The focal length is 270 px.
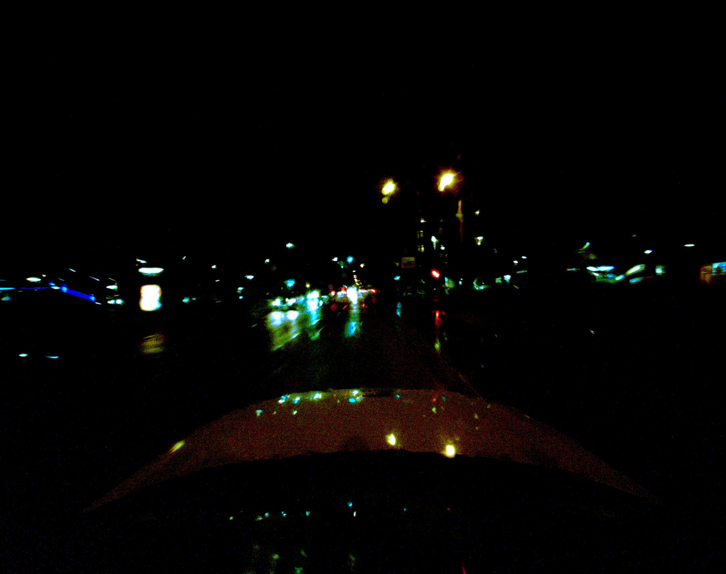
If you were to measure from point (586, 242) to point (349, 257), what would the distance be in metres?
51.1

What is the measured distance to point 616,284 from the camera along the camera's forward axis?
34.2m

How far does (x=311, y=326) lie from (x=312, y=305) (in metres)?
17.0

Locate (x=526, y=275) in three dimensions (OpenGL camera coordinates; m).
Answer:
(39.86, 2.39, -68.12)

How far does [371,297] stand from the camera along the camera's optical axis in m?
39.0

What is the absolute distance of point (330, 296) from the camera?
27549 millimetres

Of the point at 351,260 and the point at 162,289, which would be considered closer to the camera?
the point at 162,289

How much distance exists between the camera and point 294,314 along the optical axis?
23236 millimetres

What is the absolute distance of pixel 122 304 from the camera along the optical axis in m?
36.7

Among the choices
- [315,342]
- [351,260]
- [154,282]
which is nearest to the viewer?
[315,342]

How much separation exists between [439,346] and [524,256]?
63.9 metres

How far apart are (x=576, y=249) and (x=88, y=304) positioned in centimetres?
7144

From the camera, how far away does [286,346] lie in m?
6.96

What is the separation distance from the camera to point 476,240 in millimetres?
61084

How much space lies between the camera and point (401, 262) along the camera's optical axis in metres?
29.4

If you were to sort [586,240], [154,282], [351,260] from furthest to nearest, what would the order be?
[586,240] > [351,260] > [154,282]

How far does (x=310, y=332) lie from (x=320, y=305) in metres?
18.5

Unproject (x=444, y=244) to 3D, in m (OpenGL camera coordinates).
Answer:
(17.98, 9.45, -63.58)

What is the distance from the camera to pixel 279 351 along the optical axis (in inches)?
256

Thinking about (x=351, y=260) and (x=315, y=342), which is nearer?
(x=315, y=342)

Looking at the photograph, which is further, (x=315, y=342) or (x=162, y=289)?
(x=162, y=289)

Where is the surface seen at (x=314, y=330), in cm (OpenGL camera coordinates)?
(-192, -158, -973)

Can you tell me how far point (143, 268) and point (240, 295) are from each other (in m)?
17.5
